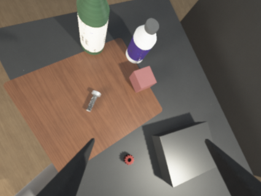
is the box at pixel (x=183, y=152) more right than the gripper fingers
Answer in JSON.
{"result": true}
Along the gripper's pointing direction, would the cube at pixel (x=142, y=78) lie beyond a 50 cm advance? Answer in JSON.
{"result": false}
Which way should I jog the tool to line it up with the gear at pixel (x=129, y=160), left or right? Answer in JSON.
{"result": "left"}
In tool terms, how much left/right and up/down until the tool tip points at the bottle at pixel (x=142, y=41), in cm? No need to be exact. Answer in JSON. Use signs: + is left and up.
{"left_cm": 0, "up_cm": 8}
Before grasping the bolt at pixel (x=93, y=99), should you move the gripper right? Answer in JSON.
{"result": false}
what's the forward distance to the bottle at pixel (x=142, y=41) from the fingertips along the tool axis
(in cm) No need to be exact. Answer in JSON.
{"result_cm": 26}
